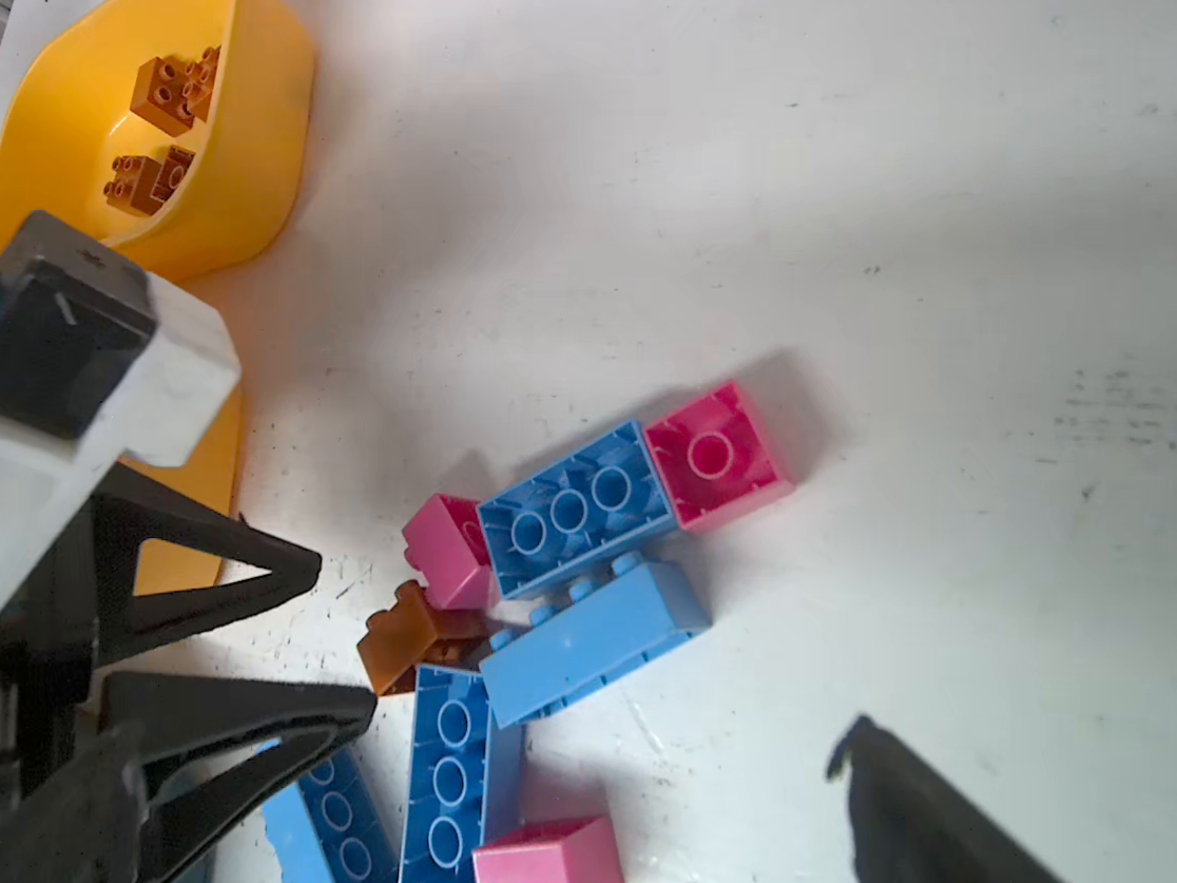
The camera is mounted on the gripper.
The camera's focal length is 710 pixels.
**If the robot pushed the pink brick at [721, 468] sideways toward the brown lego at [411, 636], would it push to the right or left, as seen by the camera?
(a) left
(b) right**
(a)

**Moving the brown lego at [411, 636] only sideways to close the gap with the pink brick at [721, 468], does it go left or right?
(a) left
(b) right**
(b)

**If you slide a card upward over the picture from the bottom, which of the brown lego at [411, 636] or the pink brick at [721, 468] disappears later?
(a) the pink brick
(b) the brown lego**
(a)

